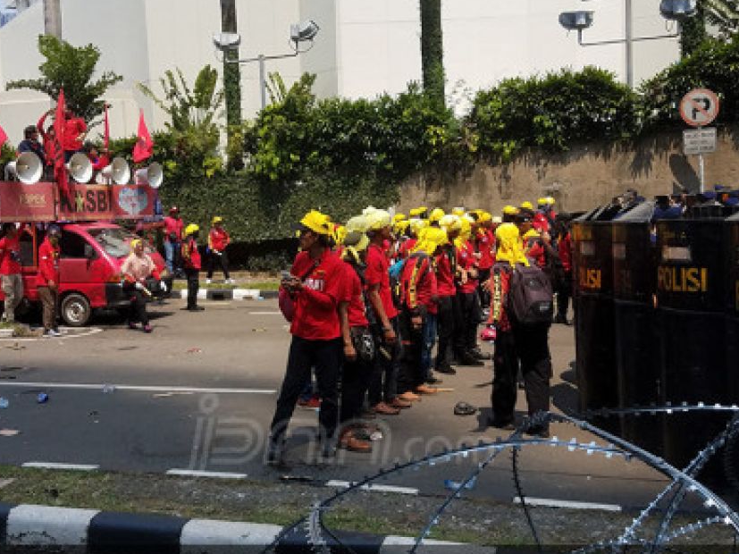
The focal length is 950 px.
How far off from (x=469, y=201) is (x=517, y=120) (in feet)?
7.53

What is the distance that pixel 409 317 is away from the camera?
31.2 feet

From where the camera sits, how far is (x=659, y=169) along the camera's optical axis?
2109cm

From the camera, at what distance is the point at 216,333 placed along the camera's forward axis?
1512 centimetres

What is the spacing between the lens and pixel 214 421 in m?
8.78

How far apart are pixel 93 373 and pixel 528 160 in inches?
529

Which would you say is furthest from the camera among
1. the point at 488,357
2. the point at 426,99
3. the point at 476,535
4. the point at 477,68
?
the point at 477,68

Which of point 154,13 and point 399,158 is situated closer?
point 399,158

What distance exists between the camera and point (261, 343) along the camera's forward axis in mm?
13790

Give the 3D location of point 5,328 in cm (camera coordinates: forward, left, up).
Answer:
(1575, 612, -86)

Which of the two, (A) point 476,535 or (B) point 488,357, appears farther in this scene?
(B) point 488,357

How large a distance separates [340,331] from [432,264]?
2.84 meters

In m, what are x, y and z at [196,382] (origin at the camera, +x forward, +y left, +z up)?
(10.85, 2.00, -1.22)

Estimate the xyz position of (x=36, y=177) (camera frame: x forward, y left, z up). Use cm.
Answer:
(1664, 590, 177)

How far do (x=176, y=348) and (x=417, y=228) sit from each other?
4.90 m

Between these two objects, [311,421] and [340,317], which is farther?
[311,421]

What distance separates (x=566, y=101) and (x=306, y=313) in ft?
52.0

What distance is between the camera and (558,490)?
652cm

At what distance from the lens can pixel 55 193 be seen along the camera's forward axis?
1689cm

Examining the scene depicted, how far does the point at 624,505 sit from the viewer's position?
612 centimetres

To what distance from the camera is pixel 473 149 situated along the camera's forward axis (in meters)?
22.9

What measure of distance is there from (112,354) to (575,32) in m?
21.6

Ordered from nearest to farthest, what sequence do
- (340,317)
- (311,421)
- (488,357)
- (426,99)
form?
1. (340,317)
2. (311,421)
3. (488,357)
4. (426,99)
